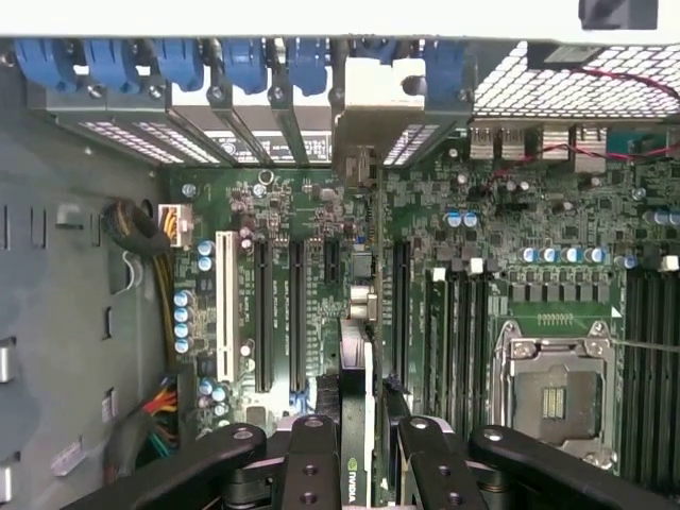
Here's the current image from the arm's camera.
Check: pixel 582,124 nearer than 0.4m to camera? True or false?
true

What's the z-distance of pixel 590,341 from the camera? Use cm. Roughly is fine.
25cm

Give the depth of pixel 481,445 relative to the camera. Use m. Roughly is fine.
0.09m

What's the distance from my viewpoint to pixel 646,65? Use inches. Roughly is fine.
5in

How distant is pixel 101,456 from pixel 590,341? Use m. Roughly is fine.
0.27m

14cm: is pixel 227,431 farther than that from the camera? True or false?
false

